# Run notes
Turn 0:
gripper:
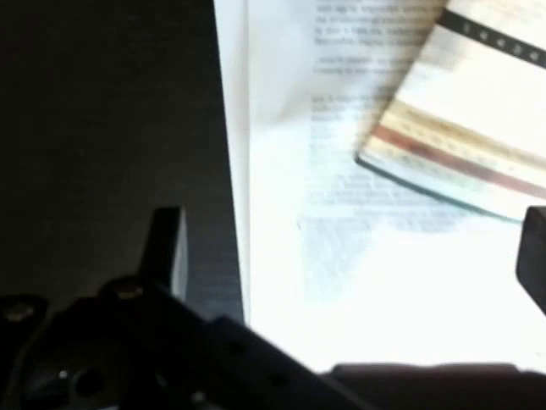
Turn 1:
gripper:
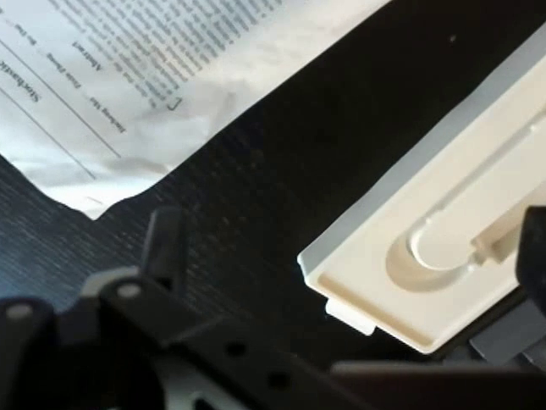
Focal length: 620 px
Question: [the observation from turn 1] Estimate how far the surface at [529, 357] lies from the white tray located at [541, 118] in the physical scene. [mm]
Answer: 130 mm

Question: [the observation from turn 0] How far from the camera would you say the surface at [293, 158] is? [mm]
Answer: 263 mm

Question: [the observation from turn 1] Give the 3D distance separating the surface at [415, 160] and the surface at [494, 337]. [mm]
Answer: 114 mm

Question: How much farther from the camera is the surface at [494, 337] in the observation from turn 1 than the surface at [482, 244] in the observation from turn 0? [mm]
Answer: 51 mm

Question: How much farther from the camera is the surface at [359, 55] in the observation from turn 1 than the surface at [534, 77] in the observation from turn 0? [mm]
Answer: 36 mm

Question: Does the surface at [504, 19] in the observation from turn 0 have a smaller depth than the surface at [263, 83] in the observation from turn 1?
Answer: Yes

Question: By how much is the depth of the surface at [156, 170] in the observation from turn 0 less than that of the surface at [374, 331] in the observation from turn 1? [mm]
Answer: 85 mm

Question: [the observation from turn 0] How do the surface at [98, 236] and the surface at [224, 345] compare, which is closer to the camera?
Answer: The surface at [224, 345]

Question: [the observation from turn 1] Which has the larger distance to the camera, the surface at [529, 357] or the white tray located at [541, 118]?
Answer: The surface at [529, 357]

